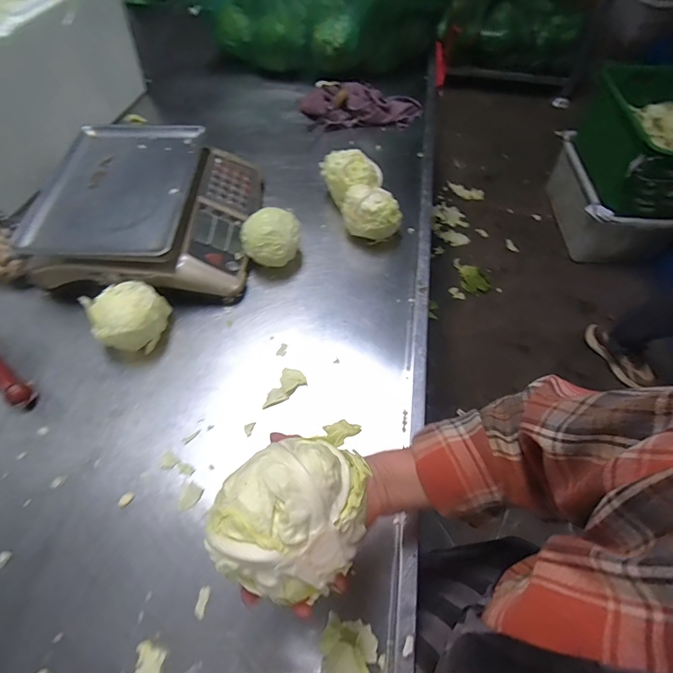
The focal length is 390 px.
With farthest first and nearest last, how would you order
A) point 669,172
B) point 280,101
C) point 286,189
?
point 669,172
point 280,101
point 286,189

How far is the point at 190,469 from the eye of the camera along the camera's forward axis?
1.748ft

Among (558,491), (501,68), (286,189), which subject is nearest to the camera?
(558,491)

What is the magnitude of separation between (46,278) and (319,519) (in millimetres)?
638

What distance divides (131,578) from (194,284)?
0.410 metres

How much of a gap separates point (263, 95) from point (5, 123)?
0.573 meters

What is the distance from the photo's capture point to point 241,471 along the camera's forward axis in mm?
259

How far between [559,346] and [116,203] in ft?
5.032

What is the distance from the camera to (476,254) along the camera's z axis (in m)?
1.761

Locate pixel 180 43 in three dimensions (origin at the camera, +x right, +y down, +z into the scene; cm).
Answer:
(-51.1, -96.2, 128.2)

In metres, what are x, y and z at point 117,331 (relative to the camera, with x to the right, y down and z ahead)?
(-0.312, -0.006, 0.559)

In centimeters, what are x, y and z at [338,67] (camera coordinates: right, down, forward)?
(0.4, -69.9, 101.2)

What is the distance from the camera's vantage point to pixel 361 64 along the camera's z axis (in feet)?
3.298

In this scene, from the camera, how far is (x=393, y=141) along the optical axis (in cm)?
89.6

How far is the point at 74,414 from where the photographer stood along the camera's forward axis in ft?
1.882

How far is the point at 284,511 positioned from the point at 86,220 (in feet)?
2.022

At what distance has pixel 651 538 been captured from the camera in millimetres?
203

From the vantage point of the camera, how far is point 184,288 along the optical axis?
63.6cm

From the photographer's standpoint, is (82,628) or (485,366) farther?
(485,366)

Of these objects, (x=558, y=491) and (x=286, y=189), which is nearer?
(x=558, y=491)

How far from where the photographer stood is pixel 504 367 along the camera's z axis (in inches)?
59.29

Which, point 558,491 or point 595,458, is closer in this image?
point 595,458

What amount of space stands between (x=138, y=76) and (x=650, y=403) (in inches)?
48.16
